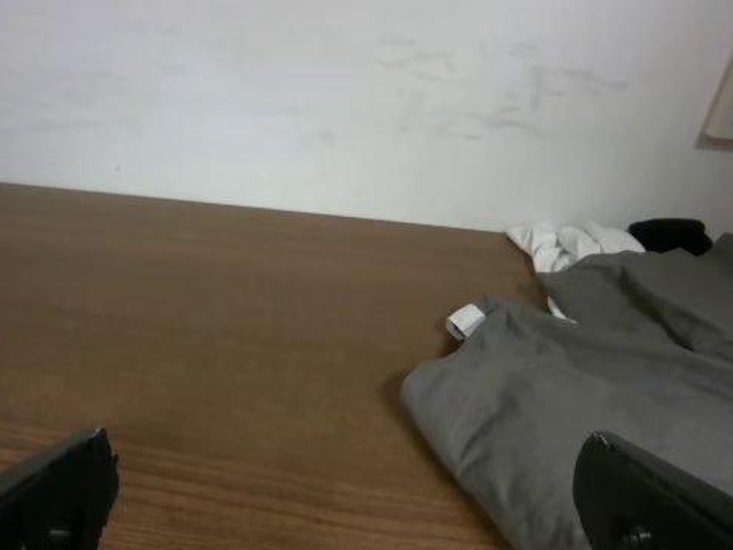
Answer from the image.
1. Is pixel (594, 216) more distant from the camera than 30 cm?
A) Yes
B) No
A
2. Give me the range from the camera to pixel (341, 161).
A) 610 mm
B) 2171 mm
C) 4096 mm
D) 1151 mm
A
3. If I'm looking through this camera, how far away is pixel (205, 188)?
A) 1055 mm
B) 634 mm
B
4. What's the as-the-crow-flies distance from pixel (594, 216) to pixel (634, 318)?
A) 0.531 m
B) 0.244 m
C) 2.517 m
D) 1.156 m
B
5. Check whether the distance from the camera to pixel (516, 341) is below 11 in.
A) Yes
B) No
B
